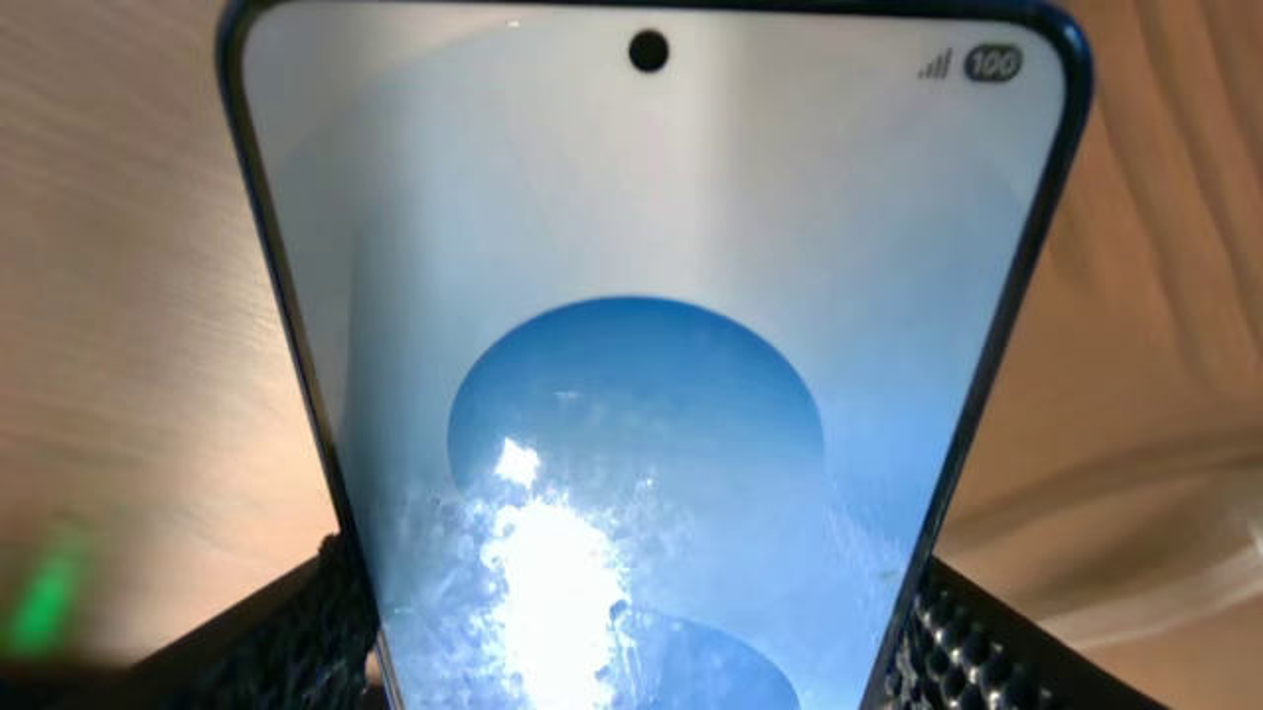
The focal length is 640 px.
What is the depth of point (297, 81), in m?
0.061
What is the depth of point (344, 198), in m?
0.065
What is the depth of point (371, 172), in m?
0.064
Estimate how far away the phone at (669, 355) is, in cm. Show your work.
True size: about 8.0 cm
Opposite edges: (297, 355), (999, 355)
Apparent size = 999 - 297 = 702 px
Depth = focal length * true size / apparent size = 640 * 8.0 / 702 = 7.3 cm
